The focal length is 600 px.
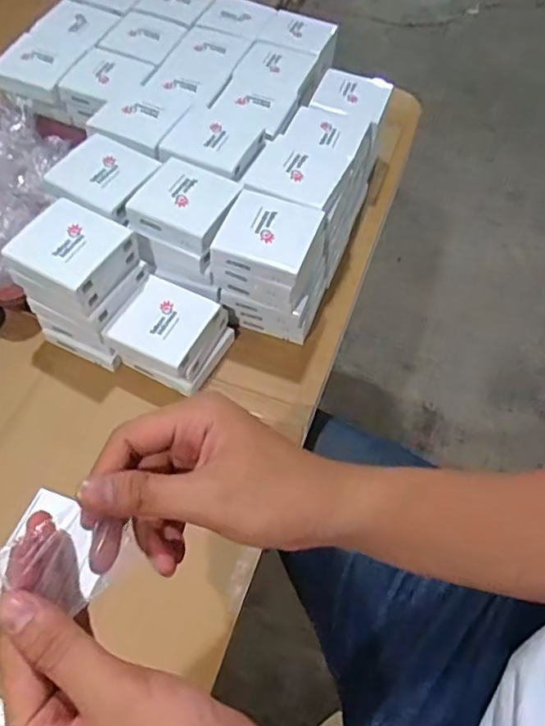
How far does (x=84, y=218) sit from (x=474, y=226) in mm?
1480

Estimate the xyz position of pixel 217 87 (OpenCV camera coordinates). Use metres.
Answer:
(-0.063, -0.313, 0.684)

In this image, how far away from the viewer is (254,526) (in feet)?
0.962

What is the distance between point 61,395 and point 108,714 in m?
0.406

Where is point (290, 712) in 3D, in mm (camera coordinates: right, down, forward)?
(32, 642, 1093)

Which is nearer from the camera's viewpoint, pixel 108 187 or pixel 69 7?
pixel 108 187

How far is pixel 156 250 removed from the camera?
59.0 cm

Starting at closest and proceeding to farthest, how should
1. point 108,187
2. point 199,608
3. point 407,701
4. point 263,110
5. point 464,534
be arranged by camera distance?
1. point 464,534
2. point 407,701
3. point 199,608
4. point 108,187
5. point 263,110

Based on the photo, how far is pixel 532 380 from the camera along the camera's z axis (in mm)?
1562

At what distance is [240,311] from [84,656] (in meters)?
0.420

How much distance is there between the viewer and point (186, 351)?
1.840ft

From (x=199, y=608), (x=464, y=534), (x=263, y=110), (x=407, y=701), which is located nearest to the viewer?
(x=464, y=534)

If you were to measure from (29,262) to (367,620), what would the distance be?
417mm

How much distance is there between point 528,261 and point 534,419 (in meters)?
0.576

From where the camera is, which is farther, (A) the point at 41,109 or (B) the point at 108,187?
(A) the point at 41,109

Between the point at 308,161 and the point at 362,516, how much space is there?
1.326 feet

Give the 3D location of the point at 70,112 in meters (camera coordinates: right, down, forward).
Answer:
(-0.240, -0.298, 0.712)

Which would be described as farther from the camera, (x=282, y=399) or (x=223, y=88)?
(x=223, y=88)

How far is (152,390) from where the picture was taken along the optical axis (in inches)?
23.84

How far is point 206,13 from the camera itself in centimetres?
77.7

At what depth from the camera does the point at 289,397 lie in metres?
0.608

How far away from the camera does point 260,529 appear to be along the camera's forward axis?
294mm

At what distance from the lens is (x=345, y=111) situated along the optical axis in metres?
0.697
